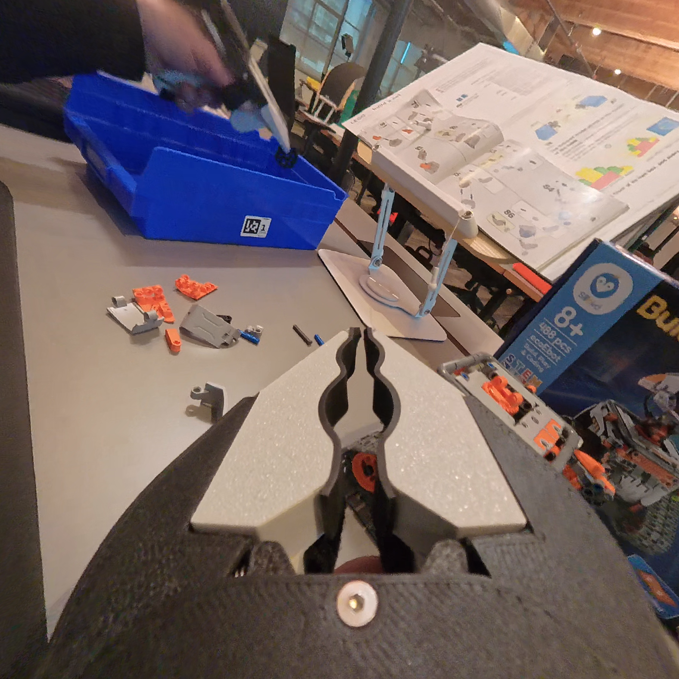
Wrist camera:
Check whether the distance from the camera to the spot at pixel [306, 505] exceeds 200 mm. True or false?

false

Estimate how far from the lens the spot at pixel [163, 370] is. [mm]

282

What depth would a depth sensor at the camera report for the spot at pixel [559, 210]? [mm]

382

Taking the spot at pixel [191, 462] as the closer one, how much farther is the spot at pixel [630, 282]? [mm]

215

Checking: how far is the spot at pixel [599, 11] from my camera right now? [mm]

4683

Kindly provide the distance between the spot at pixel [250, 41] and the spot at pixel [306, 505]. [mm]

6697

Depth reading at the spot at pixel [250, 41]? [mm]

5211

